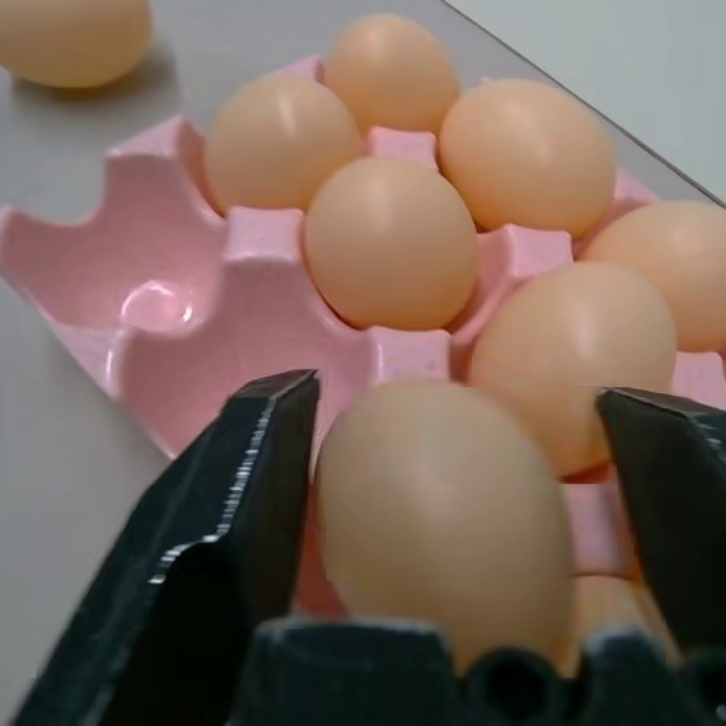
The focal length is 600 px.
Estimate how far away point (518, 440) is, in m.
0.10
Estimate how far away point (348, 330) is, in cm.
13.0
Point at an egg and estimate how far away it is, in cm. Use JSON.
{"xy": [448, 522], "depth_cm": 7.9}
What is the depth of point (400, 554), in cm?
8.0
